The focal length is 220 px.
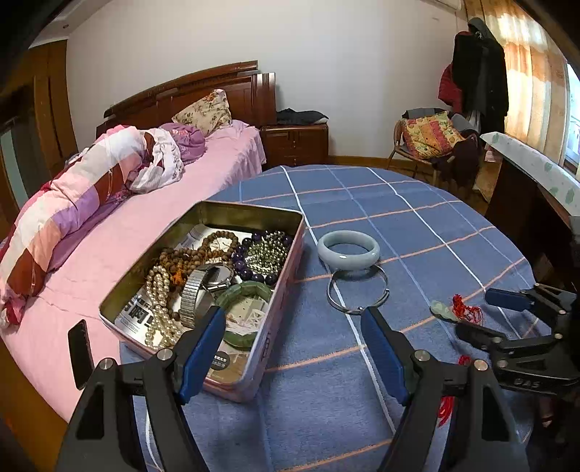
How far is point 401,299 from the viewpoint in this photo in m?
0.21

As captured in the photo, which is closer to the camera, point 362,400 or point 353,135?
point 362,400

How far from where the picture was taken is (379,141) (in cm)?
191.7

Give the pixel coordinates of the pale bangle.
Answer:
(348, 250)

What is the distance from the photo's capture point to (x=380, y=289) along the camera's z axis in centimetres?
21.9

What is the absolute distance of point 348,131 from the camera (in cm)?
187.4

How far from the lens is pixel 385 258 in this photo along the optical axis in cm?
25.3

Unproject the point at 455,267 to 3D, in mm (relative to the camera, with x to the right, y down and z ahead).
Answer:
(210, 22, 231)

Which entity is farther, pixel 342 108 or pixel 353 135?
pixel 353 135

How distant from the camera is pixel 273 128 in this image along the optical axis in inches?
60.91

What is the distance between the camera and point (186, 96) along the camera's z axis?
142.4 centimetres

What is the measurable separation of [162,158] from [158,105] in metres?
1.23

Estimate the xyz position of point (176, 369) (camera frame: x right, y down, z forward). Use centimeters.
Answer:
(-4.2, 4.3, 6.4)

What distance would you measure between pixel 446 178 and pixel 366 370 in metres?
1.36

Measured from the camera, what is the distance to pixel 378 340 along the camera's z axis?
87 mm

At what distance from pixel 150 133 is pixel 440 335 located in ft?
4.39

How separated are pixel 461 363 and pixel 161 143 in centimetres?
127.9

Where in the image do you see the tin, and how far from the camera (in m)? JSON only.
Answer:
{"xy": [283, 290], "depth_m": 0.183}

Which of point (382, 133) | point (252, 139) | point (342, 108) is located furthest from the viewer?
point (382, 133)

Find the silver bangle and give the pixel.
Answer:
[357, 292]
